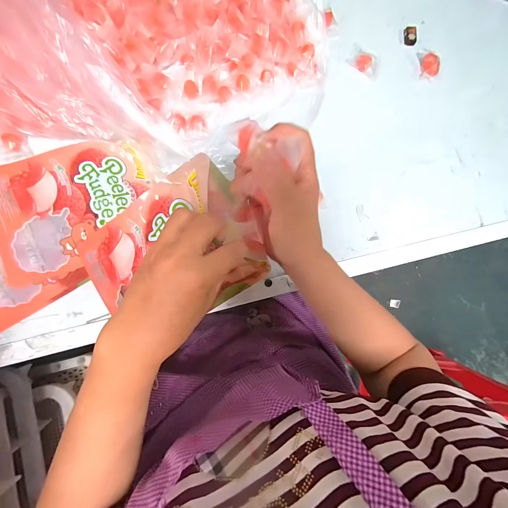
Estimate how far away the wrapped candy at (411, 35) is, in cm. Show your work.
Endpoints: (410, 25), (410, 46)
Physical size ≈ 3.3 cm
Size in pixels = 46 - 25 = 21 px
Focal length ≈ 270 px
Distance = focal length · physical size / size in pixels = 270 · 3.3 / 21 = 42.4 cm
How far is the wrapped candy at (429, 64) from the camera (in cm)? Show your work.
Endpoints: (428, 51), (428, 78)
Physical size ≈ 4.2 cm
Size in pixels = 78 - 51 = 27 px
Distance = focal length · physical size / size in pixels = 270 · 4.2 / 27 = 42.0 cm
